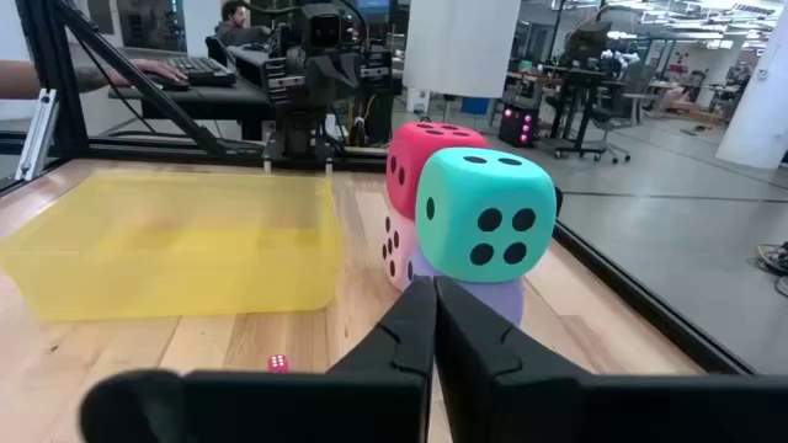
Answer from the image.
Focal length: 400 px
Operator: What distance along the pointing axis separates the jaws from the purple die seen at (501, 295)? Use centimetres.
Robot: 16.1
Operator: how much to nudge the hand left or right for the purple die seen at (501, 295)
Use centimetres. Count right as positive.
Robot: +6.7
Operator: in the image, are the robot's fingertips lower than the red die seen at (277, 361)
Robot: no
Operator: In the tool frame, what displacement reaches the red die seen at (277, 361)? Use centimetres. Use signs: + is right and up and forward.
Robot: -10.0, -14.8, +14.9
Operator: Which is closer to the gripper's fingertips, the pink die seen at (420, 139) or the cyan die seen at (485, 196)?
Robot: cyan die
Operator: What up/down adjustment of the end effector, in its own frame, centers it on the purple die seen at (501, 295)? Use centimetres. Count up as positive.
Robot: -9.9
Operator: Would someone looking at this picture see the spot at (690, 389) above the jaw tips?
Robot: no
